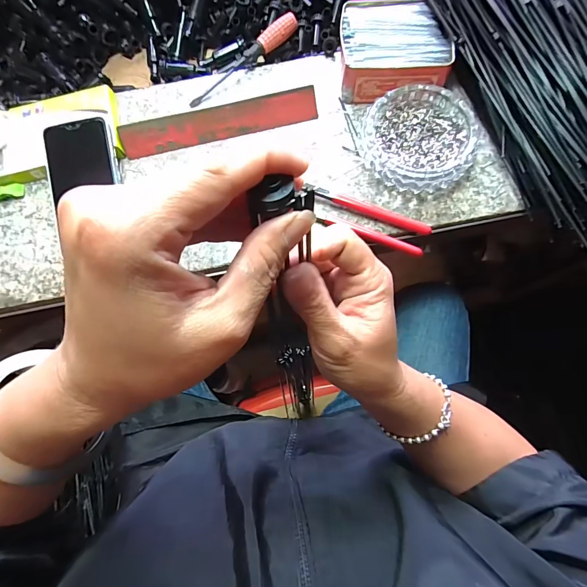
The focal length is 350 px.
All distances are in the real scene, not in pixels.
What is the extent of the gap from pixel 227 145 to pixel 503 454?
41.2cm

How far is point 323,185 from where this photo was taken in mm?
396

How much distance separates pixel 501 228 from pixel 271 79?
2.749 feet

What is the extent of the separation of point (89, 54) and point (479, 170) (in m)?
0.522

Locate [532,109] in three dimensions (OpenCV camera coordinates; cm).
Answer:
(24.2, -18.6, 35.1)

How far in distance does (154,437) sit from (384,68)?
531 mm

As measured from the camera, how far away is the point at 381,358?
201mm

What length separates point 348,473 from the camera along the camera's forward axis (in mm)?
346

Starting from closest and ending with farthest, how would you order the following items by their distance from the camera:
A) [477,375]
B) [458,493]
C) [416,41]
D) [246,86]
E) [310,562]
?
[310,562]
[458,493]
[416,41]
[246,86]
[477,375]

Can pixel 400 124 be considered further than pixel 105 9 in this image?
No

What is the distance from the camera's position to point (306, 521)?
254 millimetres

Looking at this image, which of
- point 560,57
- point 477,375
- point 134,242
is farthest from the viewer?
point 477,375

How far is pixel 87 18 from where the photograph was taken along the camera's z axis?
453 millimetres

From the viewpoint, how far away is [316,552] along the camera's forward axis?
22.3cm

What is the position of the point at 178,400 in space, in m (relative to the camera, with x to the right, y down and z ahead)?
(-0.153, 0.143, 0.462)

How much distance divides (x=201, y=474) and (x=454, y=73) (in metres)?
0.521

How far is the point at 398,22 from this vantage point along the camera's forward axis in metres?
0.401

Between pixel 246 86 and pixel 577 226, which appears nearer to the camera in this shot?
pixel 577 226

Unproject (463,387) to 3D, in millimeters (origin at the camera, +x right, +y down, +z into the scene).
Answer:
(237, 131, 484)

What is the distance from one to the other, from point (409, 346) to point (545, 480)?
24.4 cm

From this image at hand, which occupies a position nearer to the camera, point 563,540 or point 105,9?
point 563,540

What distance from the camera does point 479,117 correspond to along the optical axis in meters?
0.411

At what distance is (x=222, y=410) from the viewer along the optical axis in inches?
18.41
